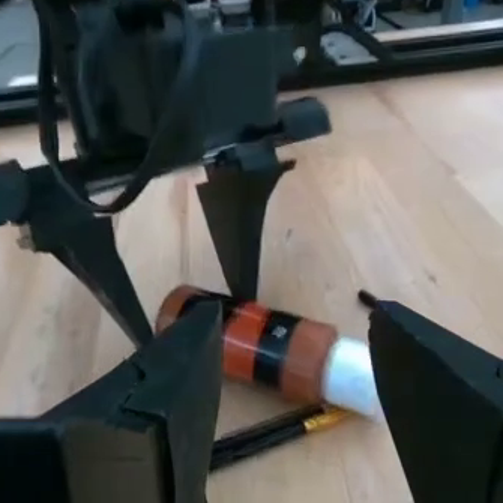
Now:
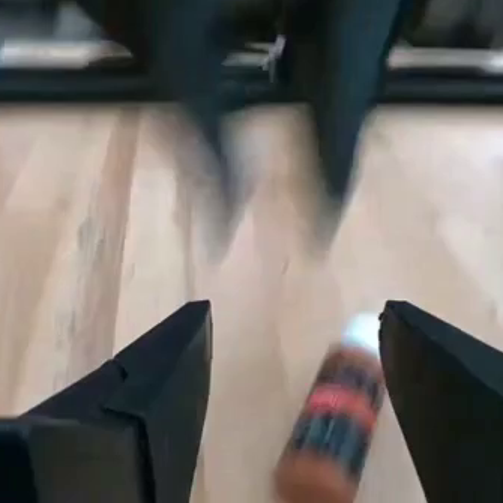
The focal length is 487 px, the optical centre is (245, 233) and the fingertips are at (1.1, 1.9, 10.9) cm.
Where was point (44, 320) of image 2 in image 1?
[27, 313]
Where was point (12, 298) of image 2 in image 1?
out of view
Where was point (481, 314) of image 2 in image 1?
out of view
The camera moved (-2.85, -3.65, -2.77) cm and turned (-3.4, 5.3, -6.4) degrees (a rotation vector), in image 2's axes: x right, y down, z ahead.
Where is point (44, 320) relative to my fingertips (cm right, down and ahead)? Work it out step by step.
In image 1: (27, 313)
Lens distortion: small
With the camera's turn undone = (27, 313) rotated by (3.4, -5.3, 6.4) degrees = (-34, 258)
Shift in x = -34 - 44 = -78 px
Pixels from centre = -34 - 245 = -279 px
Depth = (focal length * move right - pixels from centre * move ahead) / shift = (487 * (-2.85) - (-279) * (-2.77)) / (-78) = (-1387.95 - 772.83) / (-78) = -2160.78 / (-78) = 27.7 cm
Right of the camera = (x - centre x) * depth / focal length = (44 - 245) * 27.7 / 487 = -11.4 cm
Down from the camera = (y - centre y) * depth / focal length = (320 - 233) * 27.7 / 487 = 4.9 cm
From the fingertips = (right, down, depth) - fingertips = (-11.4, 4.9, 27.7) - (1.1, 1.9, 10.9) = (-12.5, 3.0, 16.8) cm
If I closed now, would that point be between the fingertips? no
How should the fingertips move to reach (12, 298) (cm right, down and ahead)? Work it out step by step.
In image 1: out of view, so can't triangulate
Estimated depth ≈ 29.3 cm
Right of the camera = (x - centre x) * depth / focal length = (12 - 245) * 29.3 / 487 = -14.0 cm
Down from the camera = (y - centre y) * depth / focal length = (298 - 233) * 29.3 / 487 = 3.9 cm
From the fingertips = (right, down, depth) - fingertips = (-14.0, 3.9, 29.3) - (1.1, 1.9, 10.9) = (-15.1, 2.0, 18.4) cm
If I closed now, would that point be between the fingertips? no
